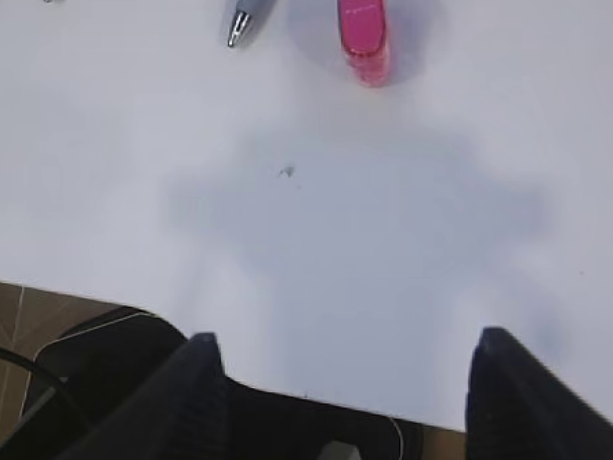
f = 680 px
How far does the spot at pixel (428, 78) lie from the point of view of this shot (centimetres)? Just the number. 29.6
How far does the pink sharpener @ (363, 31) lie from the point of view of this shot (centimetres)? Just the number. 26.7
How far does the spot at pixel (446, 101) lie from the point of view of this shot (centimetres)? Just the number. 29.4
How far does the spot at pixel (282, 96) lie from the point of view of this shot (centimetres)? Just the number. 30.9
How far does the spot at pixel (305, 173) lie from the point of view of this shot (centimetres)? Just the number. 30.5
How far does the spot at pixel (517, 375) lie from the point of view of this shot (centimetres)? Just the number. 9.7
